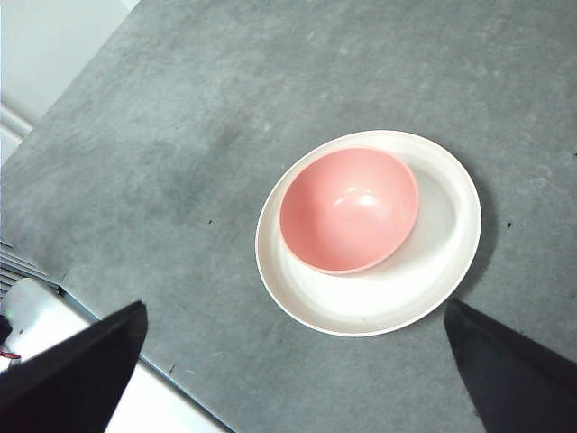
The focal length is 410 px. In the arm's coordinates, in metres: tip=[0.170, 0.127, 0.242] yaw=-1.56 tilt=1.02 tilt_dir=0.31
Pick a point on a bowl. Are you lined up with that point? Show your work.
Bowl: pixel (349, 207)
Spot straight below the gripper: (429, 415)
Offset right in the image ≈ -0.041 m
Offset up in the image ≈ 0.182 m
Image right, in the arm's axes = (cos(yaw), sin(yaw)) = (cos(-1.56), sin(-1.56)) = (0.011, -1.000)
Image up, in the arm's axes = (-sin(yaw), cos(yaw)) = (1.000, 0.011)
Move = offset right * image right + offset up * image up = -0.041 * (0.011, -1.000) + 0.182 * (1.000, 0.011) = (0.182, 0.043) m
Target = tip + move = (0.170, 0.127) + (0.182, 0.043) = (0.352, 0.170) m
Distance to move = sqrt(0.182^2 + 0.043^2) = 0.187 m
Lined up (within 0.02 m)? 0.187 >= 0.02, so no
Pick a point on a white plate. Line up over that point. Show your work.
White plate: pixel (380, 299)
Spot straight below the gripper: (429, 415)
Offset right in the image ≈ -0.023 m
Offset up in the image ≈ 0.087 m
Image right, in the arm's axes = (cos(yaw), sin(yaw)) = (cos(-1.56), sin(-1.56)) = (0.011, -1.000)
Image up, in the arm's axes = (-sin(yaw), cos(yaw)) = (1.000, 0.011)
Move = offset right * image right + offset up * image up = -0.023 * (0.011, -1.000) + 0.087 * (1.000, 0.011) = (0.087, 0.024) m
Target = tip + move = (0.170, 0.127) + (0.087, 0.024) = (0.257, 0.151) m
Distance to move = sqrt(0.087^2 + 0.024^2) = 0.090 m
Lined up already (within 0.02 m)? 0.090 >= 0.02, so no
